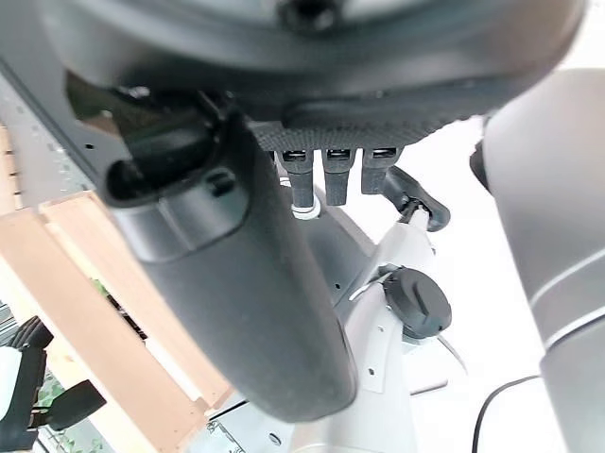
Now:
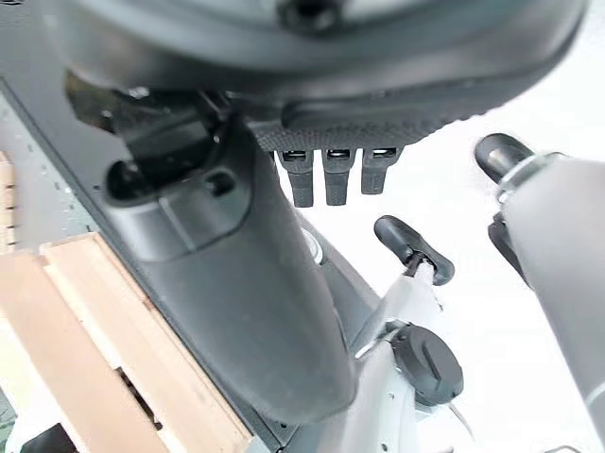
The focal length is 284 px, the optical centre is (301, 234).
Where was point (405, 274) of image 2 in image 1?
[400, 221]
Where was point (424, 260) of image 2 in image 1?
[420, 207]
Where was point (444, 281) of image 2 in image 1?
[439, 227]
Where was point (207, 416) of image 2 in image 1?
hidden
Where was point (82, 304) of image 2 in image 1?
[85, 257]
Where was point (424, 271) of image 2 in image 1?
[419, 217]
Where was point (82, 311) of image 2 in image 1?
[85, 264]
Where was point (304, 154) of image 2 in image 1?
on the gripper
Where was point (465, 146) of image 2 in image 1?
hidden
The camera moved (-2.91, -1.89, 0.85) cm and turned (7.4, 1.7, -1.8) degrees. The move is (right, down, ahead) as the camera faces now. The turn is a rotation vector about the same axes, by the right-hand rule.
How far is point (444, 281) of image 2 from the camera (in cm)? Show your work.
In image 1: (439, 227)
Lens distortion: small
With the camera's turn undone = (439, 227) rotated by (-7.4, -1.7, 1.8) degrees = (429, 268)
Shift in x = 429 - 444 = -15 px
Pixels from centre = 429 - 301 = 128 px
Depth = (focal length × move right - pixels from centre × move ahead) / shift = (284 × (-2.91) - 128 × 0.85) / (-15) = (-826.44 - 108.8) / (-15) = -935.24 / (-15) = 62.3 cm
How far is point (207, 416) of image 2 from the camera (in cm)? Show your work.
In image 1: hidden, so can't triangulate
Depth ≈ 37.4 cm
